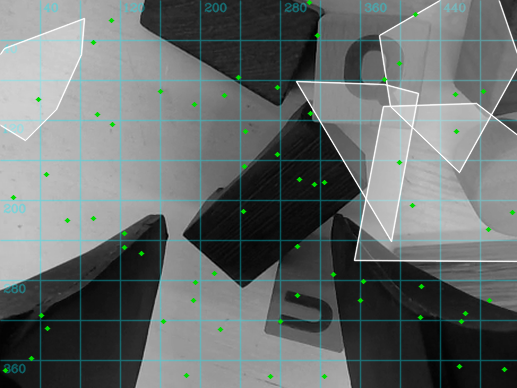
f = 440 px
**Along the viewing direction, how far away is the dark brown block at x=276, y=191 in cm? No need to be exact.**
14

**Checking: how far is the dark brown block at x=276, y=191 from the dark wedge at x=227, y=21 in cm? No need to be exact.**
6

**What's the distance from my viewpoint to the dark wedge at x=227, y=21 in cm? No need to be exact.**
14

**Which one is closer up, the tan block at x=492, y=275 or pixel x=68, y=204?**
tan block at x=492, y=275

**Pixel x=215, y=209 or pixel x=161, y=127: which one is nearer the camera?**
pixel x=215, y=209

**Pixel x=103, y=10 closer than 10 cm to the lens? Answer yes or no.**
no

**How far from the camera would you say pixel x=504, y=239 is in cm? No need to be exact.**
16

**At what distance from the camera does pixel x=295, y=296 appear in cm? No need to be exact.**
16

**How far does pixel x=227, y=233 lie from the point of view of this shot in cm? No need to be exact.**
15

